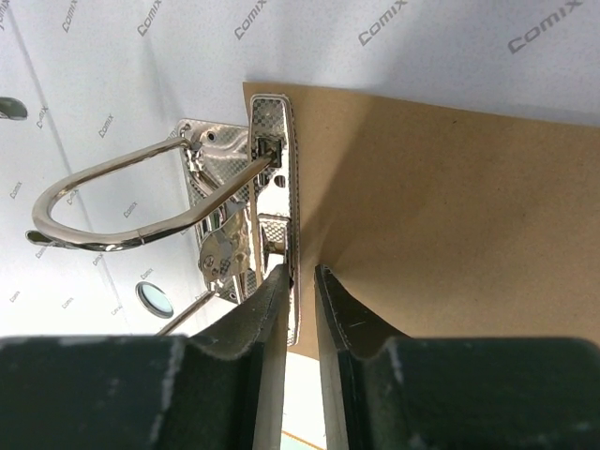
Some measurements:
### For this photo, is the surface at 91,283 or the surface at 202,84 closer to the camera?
The surface at 202,84 is nearer.

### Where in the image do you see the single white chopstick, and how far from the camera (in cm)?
No single white chopstick in view, so I can't say.

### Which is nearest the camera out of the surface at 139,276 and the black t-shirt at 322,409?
No black t-shirt in view, so I can't say.

